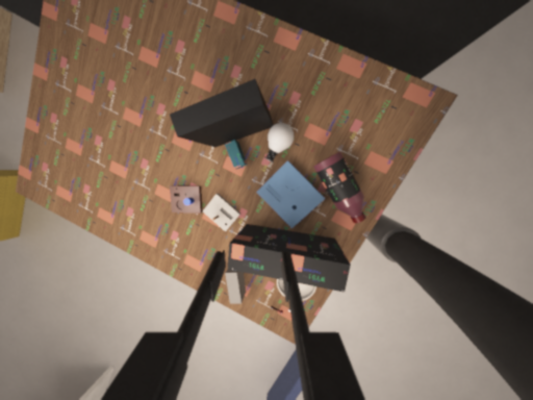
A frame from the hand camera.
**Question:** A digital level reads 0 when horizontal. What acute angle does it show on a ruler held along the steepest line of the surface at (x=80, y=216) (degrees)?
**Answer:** 0 deg.

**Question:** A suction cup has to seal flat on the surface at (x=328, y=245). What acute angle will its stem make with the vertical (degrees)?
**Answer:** 90 deg.

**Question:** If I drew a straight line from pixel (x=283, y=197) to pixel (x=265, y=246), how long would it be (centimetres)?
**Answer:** 13.5 centimetres.

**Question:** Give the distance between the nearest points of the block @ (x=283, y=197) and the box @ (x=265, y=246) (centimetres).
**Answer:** 1.4 centimetres.

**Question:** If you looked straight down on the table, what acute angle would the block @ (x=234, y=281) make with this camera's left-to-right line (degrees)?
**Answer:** 83 deg.

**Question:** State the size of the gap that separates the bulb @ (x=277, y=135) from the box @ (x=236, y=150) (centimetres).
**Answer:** 5.1 centimetres.

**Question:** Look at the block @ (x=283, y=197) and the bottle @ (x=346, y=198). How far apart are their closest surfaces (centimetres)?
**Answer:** 1.3 centimetres.

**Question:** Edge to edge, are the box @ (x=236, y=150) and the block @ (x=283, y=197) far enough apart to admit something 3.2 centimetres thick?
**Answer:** Yes.

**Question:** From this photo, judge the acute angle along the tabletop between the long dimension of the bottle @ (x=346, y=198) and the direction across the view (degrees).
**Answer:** 60 deg.

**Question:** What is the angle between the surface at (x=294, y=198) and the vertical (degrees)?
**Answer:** 90 deg.

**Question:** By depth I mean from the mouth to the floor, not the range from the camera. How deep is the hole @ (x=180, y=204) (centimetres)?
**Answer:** 0.5 centimetres.

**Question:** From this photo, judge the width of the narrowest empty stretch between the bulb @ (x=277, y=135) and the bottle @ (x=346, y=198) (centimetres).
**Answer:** 7.1 centimetres.

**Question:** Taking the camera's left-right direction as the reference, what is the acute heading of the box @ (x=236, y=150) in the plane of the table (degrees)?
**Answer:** 69 deg.

